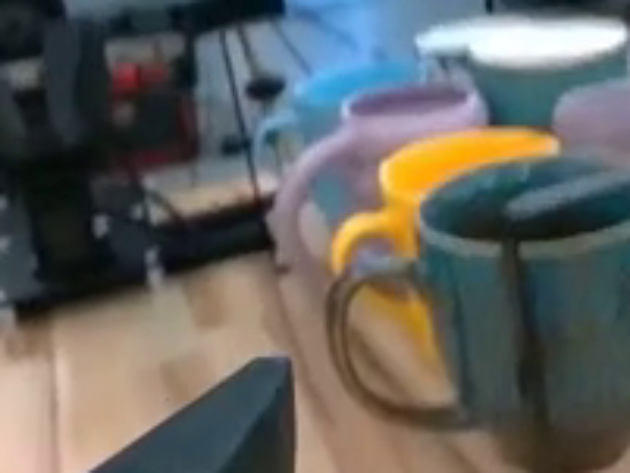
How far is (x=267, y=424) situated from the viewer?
0.295 feet

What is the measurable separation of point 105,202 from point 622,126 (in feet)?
1.50

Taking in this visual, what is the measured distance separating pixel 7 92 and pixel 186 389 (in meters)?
0.21

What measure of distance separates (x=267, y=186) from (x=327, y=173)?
1.060 ft

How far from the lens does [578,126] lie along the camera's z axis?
1.678 ft

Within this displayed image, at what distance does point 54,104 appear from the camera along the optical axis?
1.666 ft

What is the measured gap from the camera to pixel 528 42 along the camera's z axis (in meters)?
0.61

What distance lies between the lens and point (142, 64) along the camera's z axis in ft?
2.06

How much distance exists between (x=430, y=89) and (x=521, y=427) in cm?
26.4

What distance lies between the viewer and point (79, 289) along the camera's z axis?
75.9cm

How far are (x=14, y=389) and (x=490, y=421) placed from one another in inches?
14.52

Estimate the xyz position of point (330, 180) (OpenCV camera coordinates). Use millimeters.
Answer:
(10, -31, 560)

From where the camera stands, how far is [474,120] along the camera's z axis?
1.811 feet

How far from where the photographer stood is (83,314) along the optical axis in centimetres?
74.4

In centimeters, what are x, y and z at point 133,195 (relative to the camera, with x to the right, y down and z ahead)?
(-14.5, -3.3, 84.6)

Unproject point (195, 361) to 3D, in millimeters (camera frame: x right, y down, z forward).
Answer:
(-73, 78, 651)

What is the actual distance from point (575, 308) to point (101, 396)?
14.24 inches

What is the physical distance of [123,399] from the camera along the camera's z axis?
62.5cm
